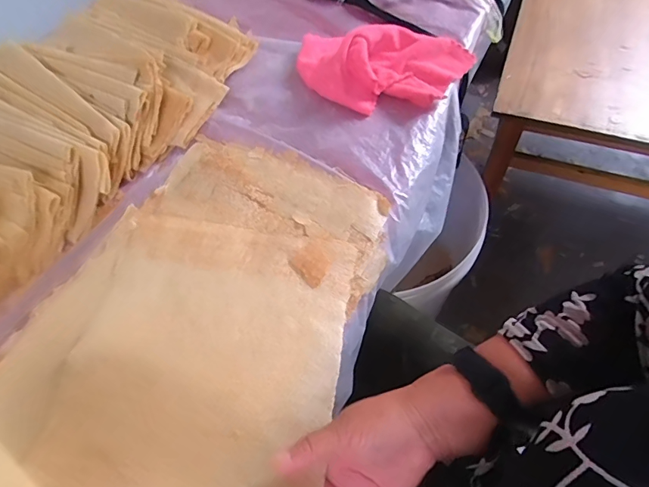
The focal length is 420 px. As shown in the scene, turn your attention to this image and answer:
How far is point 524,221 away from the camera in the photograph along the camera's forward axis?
1.288 metres

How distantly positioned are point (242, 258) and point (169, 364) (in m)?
0.136

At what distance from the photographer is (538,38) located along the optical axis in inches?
40.87

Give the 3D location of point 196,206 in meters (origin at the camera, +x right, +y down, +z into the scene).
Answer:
(-0.164, -0.047, 0.542)

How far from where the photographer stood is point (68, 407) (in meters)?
0.385

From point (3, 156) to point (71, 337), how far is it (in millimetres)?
275

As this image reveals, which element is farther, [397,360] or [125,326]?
[397,360]

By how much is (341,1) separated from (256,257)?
65.3 centimetres

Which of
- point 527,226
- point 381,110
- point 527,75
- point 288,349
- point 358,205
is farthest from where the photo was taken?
point 527,226

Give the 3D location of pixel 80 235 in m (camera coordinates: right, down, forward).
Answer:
(-0.316, -0.010, 0.550)

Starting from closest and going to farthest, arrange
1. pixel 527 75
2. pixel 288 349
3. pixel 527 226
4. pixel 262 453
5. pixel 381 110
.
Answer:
pixel 262 453 → pixel 288 349 → pixel 381 110 → pixel 527 75 → pixel 527 226

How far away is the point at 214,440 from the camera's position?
14.68 inches

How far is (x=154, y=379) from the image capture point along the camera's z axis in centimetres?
41.0

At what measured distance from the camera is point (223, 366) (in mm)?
414

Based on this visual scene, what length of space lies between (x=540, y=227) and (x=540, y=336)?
3.432ft

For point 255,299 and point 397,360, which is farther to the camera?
point 397,360

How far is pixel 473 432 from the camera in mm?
334

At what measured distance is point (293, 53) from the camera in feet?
2.521

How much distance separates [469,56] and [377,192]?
1.186ft

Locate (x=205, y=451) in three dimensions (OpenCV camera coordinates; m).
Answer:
(-0.103, 0.180, 0.366)

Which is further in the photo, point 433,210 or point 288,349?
point 433,210

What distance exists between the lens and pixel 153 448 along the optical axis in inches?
14.48

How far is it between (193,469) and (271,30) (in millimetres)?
802
